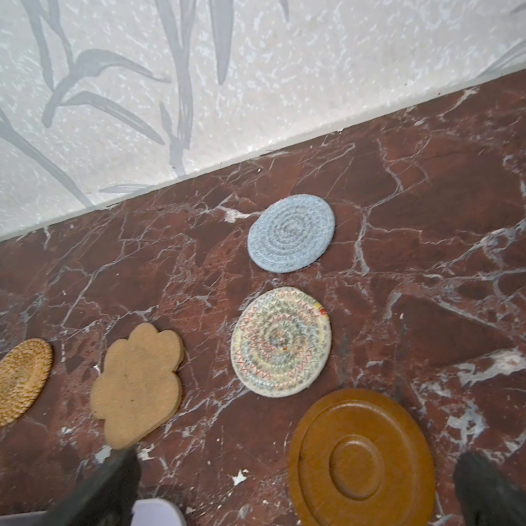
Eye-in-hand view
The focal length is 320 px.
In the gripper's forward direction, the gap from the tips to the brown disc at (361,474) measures 9 centimeters.
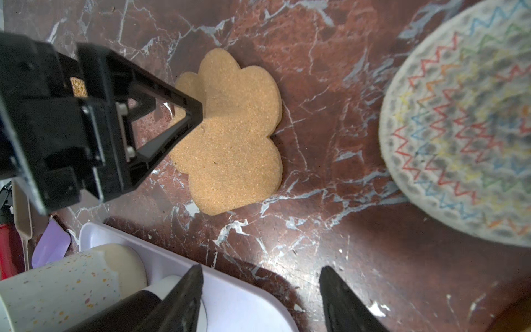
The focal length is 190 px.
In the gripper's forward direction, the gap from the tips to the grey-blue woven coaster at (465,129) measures 3 centimeters.
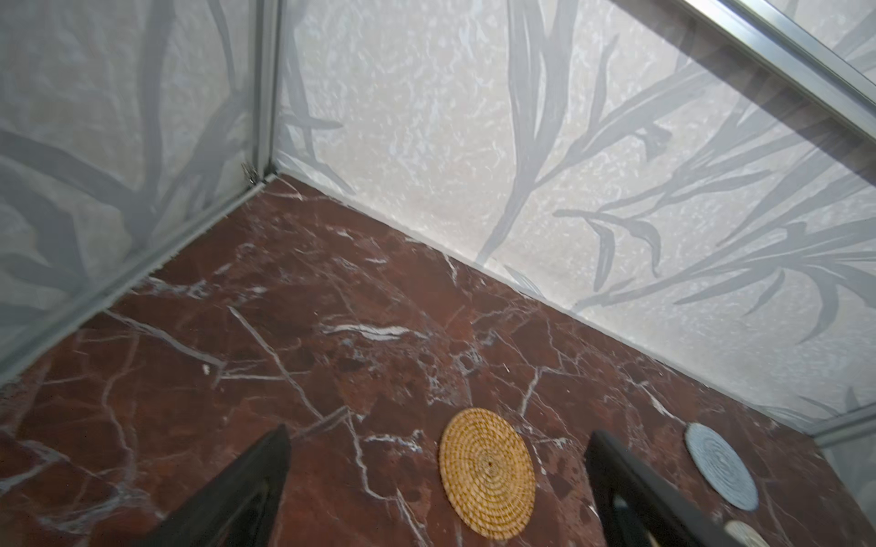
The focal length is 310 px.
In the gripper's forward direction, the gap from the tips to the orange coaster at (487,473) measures 12 centimeters.
